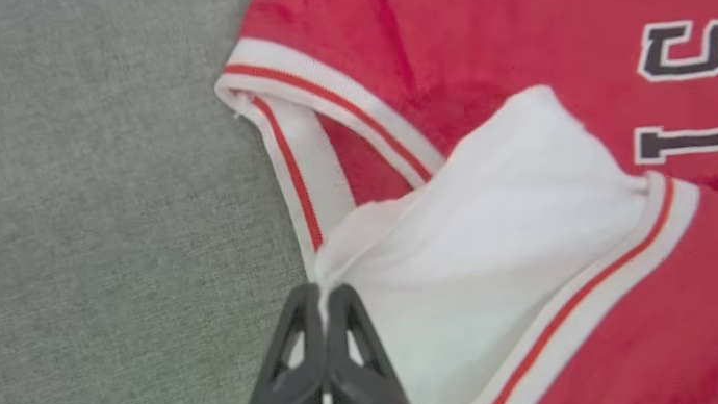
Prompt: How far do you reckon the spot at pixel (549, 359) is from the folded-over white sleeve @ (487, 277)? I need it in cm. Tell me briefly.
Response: Looks like 3.5 cm.

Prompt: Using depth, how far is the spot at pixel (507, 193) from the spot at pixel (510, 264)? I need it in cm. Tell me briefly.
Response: Straight line: 2.2 cm.

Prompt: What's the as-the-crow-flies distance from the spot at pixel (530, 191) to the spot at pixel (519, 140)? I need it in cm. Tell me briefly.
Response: About 1.6 cm apart.

